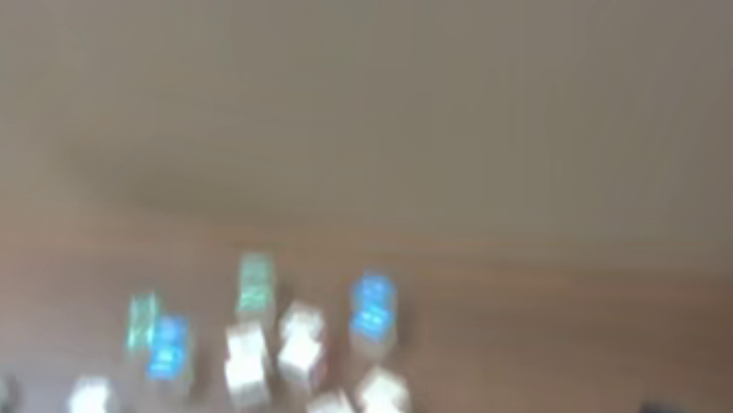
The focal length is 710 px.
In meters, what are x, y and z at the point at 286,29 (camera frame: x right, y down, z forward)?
(-0.068, -0.147, 0.577)

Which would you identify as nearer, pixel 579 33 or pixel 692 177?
pixel 579 33

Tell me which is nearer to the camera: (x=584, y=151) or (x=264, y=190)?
(x=584, y=151)

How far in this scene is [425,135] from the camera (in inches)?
24.36

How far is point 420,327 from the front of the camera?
24.47 inches

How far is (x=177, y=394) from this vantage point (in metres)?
0.591

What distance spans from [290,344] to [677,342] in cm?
30.4

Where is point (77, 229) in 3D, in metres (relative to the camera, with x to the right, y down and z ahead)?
(-0.334, 0.027, 0.784)

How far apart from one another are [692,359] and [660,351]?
0.023 metres

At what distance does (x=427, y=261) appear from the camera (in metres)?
0.683

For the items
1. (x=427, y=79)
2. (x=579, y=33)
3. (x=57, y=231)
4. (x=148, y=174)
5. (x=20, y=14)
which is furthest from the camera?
(x=57, y=231)

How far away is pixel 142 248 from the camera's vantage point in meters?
0.746

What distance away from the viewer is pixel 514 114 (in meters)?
0.585

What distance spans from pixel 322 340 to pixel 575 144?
263 millimetres

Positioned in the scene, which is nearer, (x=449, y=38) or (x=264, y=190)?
(x=449, y=38)

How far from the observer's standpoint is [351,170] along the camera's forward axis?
0.661 m

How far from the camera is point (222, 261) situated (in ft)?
2.348

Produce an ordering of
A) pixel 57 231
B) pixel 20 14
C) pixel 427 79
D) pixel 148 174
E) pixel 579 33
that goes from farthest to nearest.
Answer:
pixel 57 231 → pixel 148 174 → pixel 20 14 → pixel 427 79 → pixel 579 33

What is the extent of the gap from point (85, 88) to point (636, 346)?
1.781 ft

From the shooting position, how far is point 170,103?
65.6 cm

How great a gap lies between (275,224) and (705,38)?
41.9 cm

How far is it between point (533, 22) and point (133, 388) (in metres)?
0.443

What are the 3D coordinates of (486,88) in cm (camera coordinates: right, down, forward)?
(9.4, -9.5, 57.6)
